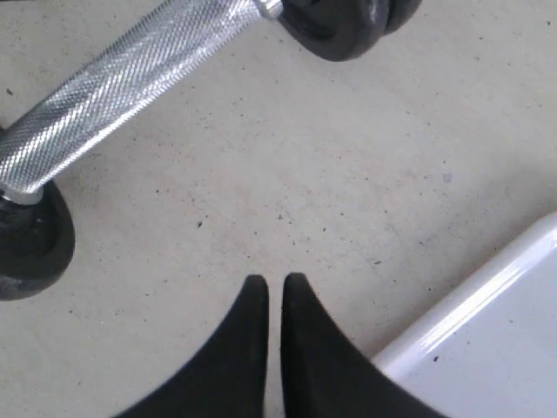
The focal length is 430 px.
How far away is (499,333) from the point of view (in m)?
0.208

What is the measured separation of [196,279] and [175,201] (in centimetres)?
4.1

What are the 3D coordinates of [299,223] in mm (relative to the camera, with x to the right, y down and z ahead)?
(12, 17, 214)

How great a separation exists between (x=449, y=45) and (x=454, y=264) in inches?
4.10

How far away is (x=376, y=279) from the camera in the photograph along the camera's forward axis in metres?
0.212

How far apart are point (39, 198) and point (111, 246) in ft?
0.133

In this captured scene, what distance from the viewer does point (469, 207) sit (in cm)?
20.7

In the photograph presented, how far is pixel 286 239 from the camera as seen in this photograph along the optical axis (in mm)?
215

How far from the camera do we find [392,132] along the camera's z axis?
20.8 centimetres

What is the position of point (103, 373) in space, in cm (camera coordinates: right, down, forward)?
(-9.0, 9.5, 22.6)

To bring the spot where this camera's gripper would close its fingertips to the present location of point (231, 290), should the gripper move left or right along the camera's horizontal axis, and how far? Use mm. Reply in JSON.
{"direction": "left", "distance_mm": 22}

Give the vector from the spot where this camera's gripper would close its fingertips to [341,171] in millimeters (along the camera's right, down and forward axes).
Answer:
(32, -41, 90)

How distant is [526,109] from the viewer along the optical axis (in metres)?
0.203

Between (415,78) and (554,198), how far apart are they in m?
0.086

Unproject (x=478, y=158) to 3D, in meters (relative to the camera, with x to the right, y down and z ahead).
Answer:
(0.096, -0.015, 0.206)

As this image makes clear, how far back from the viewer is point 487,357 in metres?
0.210

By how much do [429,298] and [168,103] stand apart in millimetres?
161

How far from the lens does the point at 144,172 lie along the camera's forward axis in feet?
0.714

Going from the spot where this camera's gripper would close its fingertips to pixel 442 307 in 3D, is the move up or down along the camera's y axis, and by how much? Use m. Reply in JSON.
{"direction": "down", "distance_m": 0.024}

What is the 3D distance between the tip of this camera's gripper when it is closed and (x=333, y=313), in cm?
10.4

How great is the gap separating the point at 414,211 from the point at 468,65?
7.3 centimetres

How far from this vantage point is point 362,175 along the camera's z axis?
0.689 feet
